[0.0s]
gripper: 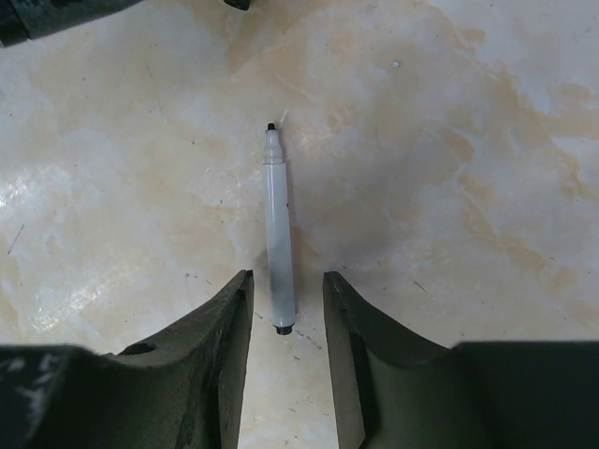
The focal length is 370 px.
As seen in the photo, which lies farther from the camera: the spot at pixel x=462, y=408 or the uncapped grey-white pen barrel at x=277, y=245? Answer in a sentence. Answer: The uncapped grey-white pen barrel at x=277, y=245 is further.
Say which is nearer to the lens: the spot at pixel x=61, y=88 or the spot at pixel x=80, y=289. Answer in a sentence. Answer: The spot at pixel x=61, y=88 is the nearer one.
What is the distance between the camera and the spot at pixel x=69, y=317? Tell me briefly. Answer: Close to 18.1 centimeters.
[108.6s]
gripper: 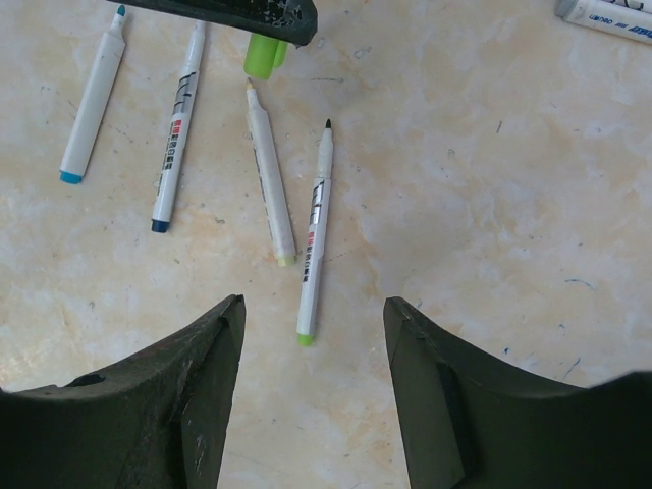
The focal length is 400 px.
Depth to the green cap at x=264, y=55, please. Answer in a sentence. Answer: The green cap at x=264, y=55 sits about 15.0 centimeters away.
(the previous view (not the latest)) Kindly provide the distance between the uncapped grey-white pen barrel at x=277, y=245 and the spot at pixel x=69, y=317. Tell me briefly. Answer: ~11.7 centimeters
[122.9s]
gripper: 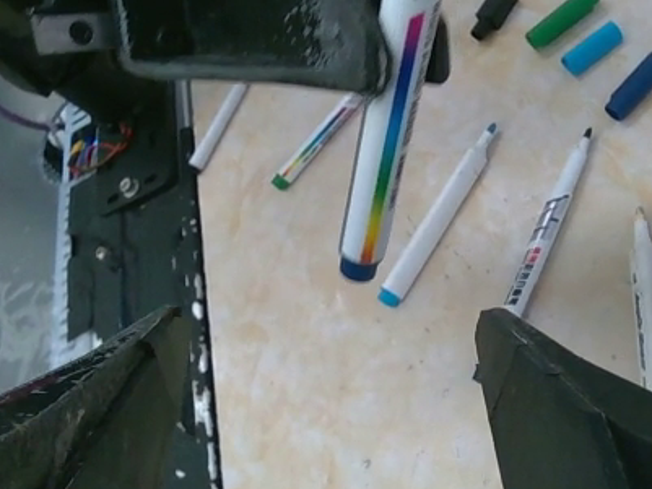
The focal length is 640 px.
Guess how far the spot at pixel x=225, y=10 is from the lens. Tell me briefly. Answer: Looks like 14.7 centimeters.
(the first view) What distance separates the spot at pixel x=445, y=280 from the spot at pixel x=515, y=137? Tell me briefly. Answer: Roughly 5.8 centimeters in a straight line.
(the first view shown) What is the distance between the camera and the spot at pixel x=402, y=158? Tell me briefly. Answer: Estimated at 13.5 centimeters.
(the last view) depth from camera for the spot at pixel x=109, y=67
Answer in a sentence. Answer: Its depth is about 44.9 centimeters.
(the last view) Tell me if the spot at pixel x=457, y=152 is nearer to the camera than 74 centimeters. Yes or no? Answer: yes
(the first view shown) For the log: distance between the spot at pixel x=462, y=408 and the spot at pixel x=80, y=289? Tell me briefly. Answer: About 18.4 centimeters.
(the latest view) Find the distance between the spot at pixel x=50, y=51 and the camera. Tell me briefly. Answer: 16.1 centimeters.
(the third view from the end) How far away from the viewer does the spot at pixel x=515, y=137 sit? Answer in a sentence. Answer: The spot at pixel x=515, y=137 sits about 12.7 centimeters away.
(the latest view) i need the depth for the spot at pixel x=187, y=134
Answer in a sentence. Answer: The spot at pixel x=187, y=134 sits about 46.4 centimeters away.
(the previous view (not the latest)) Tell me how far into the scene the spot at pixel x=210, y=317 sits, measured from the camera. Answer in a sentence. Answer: It's 11.7 centimeters away.
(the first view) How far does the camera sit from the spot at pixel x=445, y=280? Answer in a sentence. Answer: The spot at pixel x=445, y=280 sits about 14.4 centimeters away.
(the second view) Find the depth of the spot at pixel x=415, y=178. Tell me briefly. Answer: 23.6 centimeters.
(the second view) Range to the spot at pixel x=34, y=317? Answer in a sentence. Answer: The depth is 25.9 centimeters.
